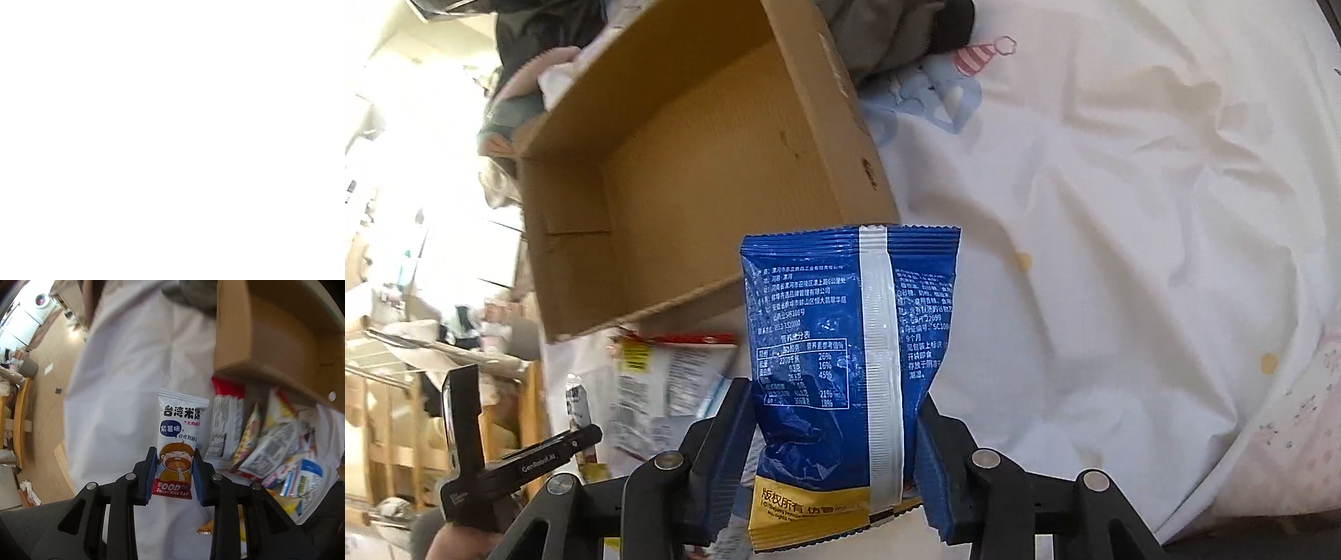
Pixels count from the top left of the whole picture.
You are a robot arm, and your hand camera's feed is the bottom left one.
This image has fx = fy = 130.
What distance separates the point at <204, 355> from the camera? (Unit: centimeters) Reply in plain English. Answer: The camera sees the point at <204, 355> at a depth of 16.8 centimeters.
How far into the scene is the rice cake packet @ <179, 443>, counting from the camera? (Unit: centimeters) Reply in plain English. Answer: Looking through the camera, the rice cake packet @ <179, 443> is about 10.5 centimeters away.
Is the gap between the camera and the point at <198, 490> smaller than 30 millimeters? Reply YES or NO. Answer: NO
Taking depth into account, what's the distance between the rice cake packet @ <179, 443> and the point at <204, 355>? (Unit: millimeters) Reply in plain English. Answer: The Euclidean distance from the rice cake packet @ <179, 443> to the point at <204, 355> measures 131 millimeters.
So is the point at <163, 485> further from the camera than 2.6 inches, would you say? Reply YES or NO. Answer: YES
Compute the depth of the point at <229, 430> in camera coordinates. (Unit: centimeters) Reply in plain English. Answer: In camera coordinates, the point at <229, 430> has a depth of 13.7 centimeters.
